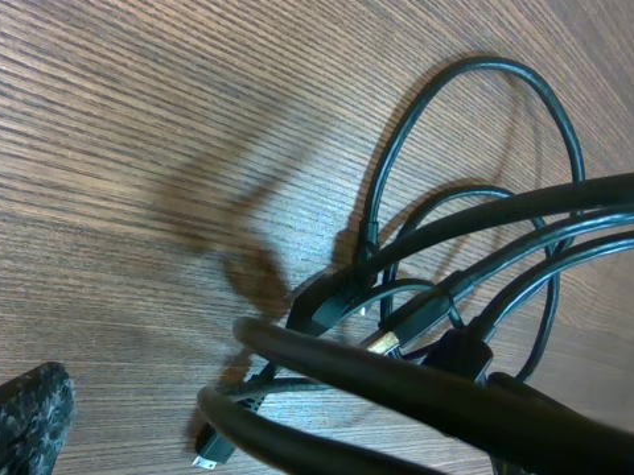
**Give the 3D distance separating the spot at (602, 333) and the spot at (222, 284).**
38.7 cm

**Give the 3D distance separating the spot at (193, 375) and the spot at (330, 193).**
8.9 cm

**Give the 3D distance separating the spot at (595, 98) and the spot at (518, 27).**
9.4 cm

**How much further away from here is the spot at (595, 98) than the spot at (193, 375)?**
10.7 cm

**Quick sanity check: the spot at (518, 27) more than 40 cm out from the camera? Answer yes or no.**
No

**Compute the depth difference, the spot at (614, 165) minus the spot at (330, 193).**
13.9 cm

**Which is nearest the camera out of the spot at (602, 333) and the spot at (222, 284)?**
The spot at (222, 284)

